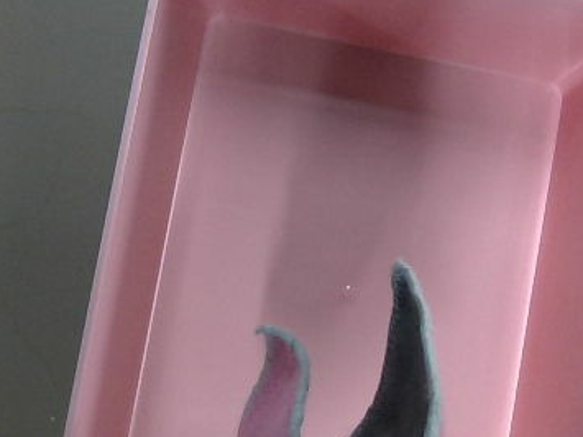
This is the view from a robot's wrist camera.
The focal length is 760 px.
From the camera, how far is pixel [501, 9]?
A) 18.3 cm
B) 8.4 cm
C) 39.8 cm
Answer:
C
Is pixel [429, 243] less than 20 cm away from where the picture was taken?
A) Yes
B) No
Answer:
B
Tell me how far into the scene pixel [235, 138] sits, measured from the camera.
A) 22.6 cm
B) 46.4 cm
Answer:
B
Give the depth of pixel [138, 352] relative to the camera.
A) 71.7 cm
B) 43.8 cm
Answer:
B
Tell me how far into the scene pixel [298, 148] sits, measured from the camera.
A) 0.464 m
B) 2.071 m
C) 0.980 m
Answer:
A
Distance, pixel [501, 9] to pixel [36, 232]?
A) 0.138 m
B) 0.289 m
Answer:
B
